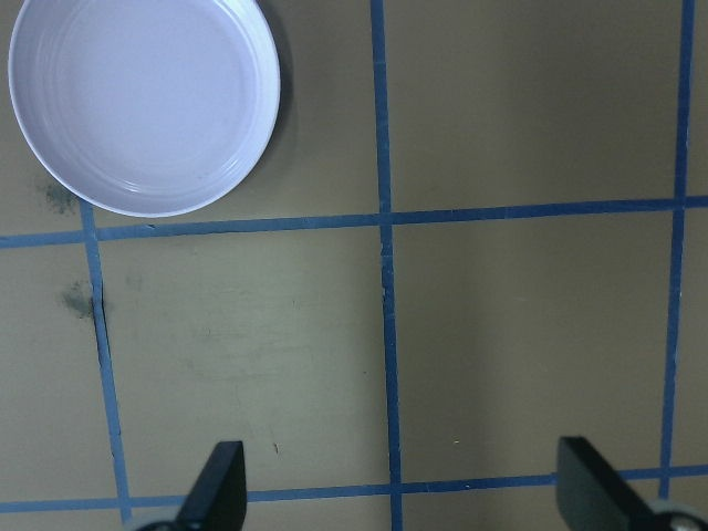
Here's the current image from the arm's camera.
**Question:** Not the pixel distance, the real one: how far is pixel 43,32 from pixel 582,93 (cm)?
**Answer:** Best guess: 41.2 cm.

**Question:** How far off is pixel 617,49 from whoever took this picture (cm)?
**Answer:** It's roughly 39.9 cm from the lens.

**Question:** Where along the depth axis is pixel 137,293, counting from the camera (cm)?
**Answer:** It's roughly 42.4 cm from the lens.

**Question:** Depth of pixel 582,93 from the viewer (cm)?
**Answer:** 40.4 cm from the camera.

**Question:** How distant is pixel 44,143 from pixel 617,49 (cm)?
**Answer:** Somewhere around 44.6 cm.

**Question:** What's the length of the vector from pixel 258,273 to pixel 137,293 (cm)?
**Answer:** The distance is about 10.2 cm.

